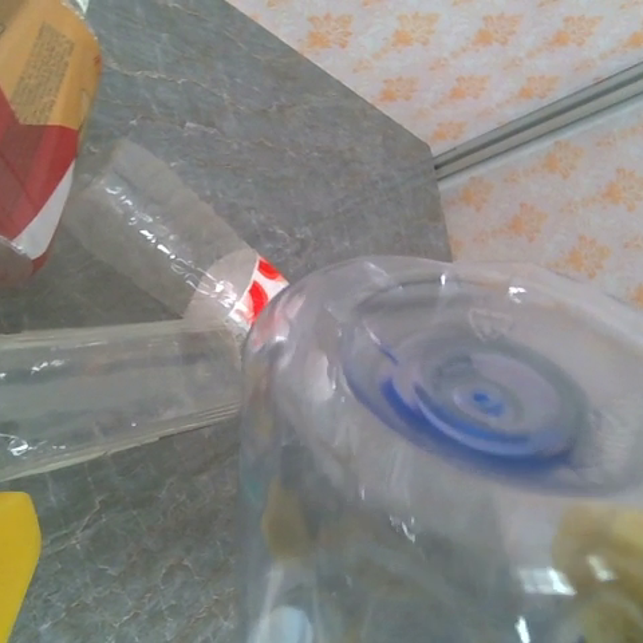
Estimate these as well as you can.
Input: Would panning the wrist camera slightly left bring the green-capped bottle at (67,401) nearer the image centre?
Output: yes
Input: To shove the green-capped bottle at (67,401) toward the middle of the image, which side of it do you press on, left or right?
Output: left
